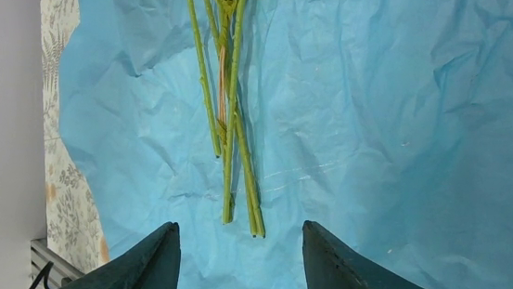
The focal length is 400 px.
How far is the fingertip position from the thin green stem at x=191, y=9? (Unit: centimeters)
23.6 cm.
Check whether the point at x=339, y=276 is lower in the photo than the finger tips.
Yes.
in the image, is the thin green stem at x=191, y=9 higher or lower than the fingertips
Higher.
